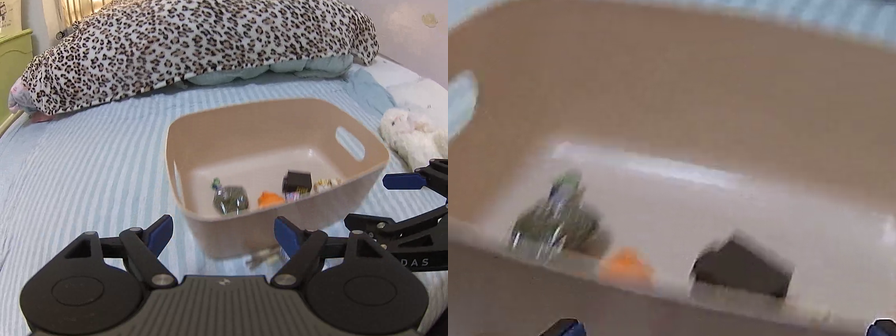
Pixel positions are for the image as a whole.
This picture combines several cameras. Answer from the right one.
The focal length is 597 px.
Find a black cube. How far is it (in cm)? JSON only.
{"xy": [743, 269], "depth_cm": 29.1}
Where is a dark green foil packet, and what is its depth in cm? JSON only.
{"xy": [557, 225], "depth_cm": 31.4}
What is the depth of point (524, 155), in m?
0.377
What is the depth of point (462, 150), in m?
0.318
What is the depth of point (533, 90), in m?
0.363
